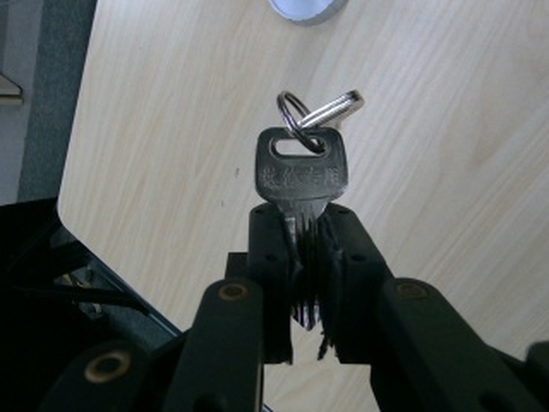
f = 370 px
> Find a small silver metal key and give the pixel. Answer in JSON.
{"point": [302, 172]}
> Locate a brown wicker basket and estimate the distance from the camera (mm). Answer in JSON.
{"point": null, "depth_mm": null}
> What's the depth of pixel (141, 119) in this frame? I need it in mm. Answer in JSON.
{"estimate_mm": 348}
> What is the distance between the camera and pixel (294, 177)? I need it in mm. Answer in JSON.
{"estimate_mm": 96}
